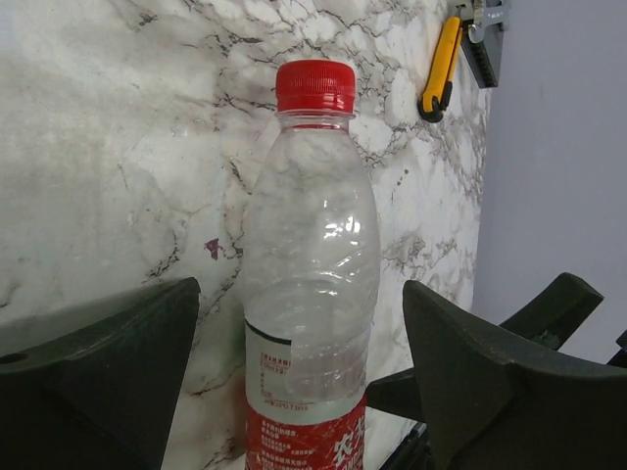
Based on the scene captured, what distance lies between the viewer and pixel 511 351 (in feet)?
0.26

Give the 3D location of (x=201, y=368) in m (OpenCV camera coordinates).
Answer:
(-0.049, 0.054, 0.161)

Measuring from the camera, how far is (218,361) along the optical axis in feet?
0.56

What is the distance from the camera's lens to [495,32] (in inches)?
19.64

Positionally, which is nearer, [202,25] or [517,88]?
[202,25]

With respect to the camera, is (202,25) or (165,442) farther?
(202,25)

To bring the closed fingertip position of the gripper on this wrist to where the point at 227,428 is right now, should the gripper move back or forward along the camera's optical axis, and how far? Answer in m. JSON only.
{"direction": "forward", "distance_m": 0.029}

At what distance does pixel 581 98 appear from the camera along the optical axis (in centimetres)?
61.0

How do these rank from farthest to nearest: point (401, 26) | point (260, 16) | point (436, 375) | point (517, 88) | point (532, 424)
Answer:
1. point (517, 88)
2. point (401, 26)
3. point (260, 16)
4. point (436, 375)
5. point (532, 424)

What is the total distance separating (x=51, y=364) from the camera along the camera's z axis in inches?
2.72

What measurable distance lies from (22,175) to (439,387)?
0.418ft

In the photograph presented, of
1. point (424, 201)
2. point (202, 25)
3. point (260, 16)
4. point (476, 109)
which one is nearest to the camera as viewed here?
point (202, 25)

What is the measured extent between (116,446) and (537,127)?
0.73 metres

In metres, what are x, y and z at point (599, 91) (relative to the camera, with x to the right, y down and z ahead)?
(0.445, -0.234, 0.598)

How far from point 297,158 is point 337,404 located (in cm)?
9.9

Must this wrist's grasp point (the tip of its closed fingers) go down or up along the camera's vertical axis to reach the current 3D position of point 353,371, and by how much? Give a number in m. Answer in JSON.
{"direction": "down", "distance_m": 0.035}

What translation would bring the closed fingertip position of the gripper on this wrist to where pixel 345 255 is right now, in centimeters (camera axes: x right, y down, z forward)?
(1.8, -1.3, 0.0)

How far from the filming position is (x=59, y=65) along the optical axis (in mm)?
107

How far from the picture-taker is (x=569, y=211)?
0.62 meters

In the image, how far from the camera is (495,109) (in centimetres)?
67.6

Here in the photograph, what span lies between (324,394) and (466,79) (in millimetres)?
482

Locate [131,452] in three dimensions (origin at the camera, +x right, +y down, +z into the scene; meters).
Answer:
(-0.047, 0.054, 0.096)

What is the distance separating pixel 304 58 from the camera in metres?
0.20

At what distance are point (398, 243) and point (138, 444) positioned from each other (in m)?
0.27

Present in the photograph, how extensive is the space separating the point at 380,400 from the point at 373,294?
0.218ft

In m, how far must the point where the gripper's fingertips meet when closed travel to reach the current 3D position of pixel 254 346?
0.03
